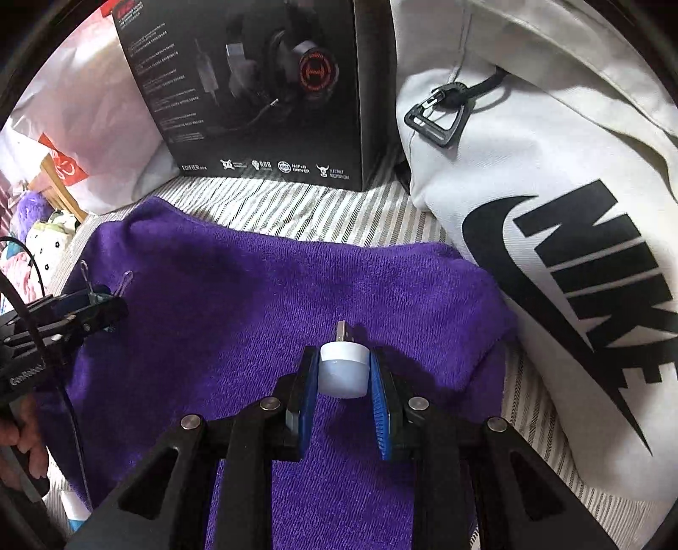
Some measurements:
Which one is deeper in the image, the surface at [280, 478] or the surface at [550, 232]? surface at [280, 478]
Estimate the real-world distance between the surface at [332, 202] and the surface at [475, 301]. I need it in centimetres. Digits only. 13.3
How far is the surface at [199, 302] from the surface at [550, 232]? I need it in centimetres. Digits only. 18.7
